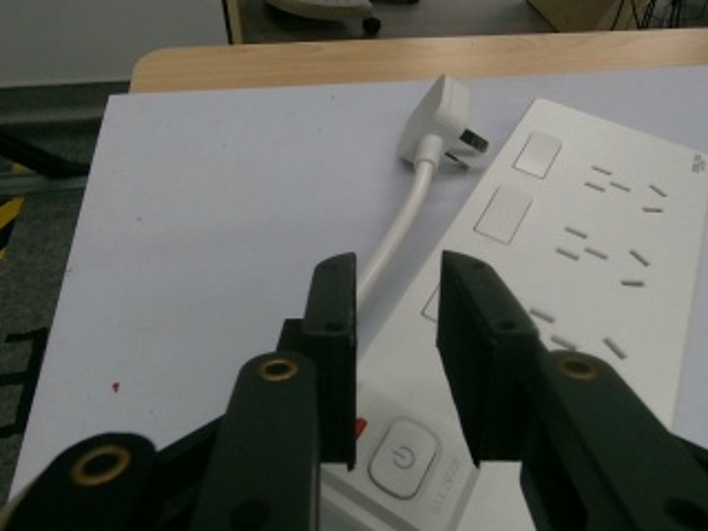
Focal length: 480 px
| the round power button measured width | 0.014 meters |
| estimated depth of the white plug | 0.213 meters |
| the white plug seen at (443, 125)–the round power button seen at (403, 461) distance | 0.147 meters |
